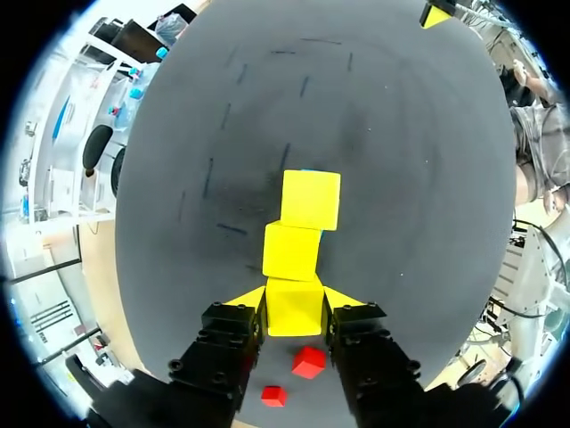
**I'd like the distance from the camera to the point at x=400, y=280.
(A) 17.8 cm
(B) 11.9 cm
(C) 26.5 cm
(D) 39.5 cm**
A

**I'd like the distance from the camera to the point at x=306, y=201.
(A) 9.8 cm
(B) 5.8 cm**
A

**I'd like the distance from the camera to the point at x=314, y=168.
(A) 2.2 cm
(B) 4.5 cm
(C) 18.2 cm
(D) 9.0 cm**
C

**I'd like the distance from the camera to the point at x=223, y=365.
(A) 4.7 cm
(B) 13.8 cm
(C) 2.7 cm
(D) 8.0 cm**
A

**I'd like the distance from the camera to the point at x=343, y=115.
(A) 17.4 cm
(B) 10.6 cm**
A

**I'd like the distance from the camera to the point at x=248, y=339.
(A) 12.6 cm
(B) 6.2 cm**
B

